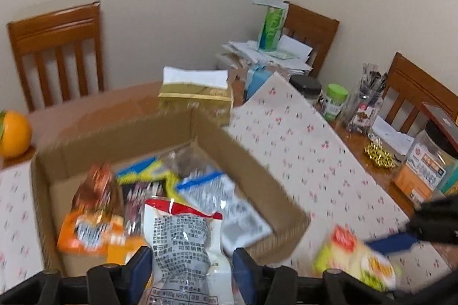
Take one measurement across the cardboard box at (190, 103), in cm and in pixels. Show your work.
True span ~ 12.8 cm
Edge pixels: (159, 102), (232, 105)
Span in pixels = sqrt((232 - 159)**2 + (105 - 102)**2) = 73 px
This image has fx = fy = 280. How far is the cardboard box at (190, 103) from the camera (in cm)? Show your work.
Distance from the camera = focal length * true span / span in pixels = 280 * 12.8 / 73 = 49.1 cm
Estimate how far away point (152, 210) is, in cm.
16.2
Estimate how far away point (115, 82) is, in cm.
119.2
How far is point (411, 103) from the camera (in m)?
0.845
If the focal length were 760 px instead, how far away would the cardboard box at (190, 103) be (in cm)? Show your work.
Distance from the camera = focal length * true span / span in pixels = 760 * 12.8 / 73 = 133.3 cm
